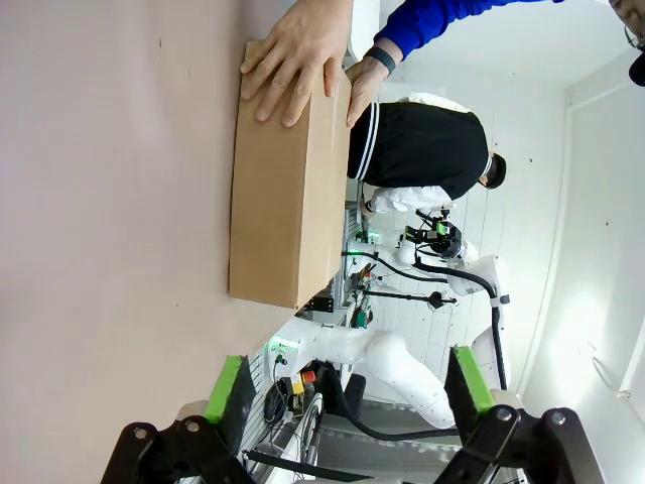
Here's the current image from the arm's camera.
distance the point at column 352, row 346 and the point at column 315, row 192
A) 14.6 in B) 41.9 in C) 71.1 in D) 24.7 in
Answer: D)
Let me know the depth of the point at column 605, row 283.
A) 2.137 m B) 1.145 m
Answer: A)
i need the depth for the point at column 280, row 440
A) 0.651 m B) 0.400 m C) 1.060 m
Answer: C)
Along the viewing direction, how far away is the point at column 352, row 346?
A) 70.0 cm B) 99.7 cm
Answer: B)
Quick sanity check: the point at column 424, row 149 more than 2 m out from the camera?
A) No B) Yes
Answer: A)
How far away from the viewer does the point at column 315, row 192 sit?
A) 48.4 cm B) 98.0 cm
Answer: A)
